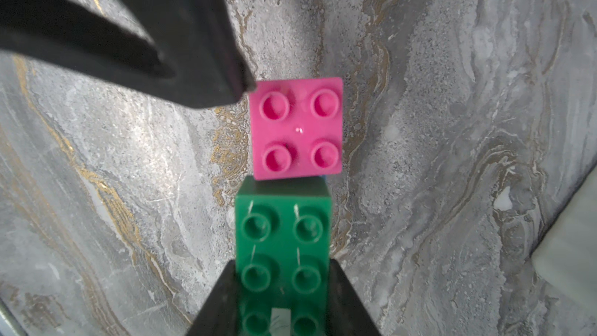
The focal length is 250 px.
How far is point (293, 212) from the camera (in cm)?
7.9
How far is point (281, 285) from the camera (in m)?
0.080
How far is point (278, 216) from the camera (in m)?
0.079
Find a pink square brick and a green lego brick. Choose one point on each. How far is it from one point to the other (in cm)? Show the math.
Pink square brick: pixel (293, 108), depth ≈ 7.9 cm
Green lego brick: pixel (284, 209), depth ≈ 7.9 cm
Gap in the image plane ≈ 3.0 cm
Depth gap = 7.9 - 7.9 = 0.0 cm
Straight-line distance = √(gap in the image plane² + depth gap²) = √(3.0² + 0.0²) = 3.0 cm
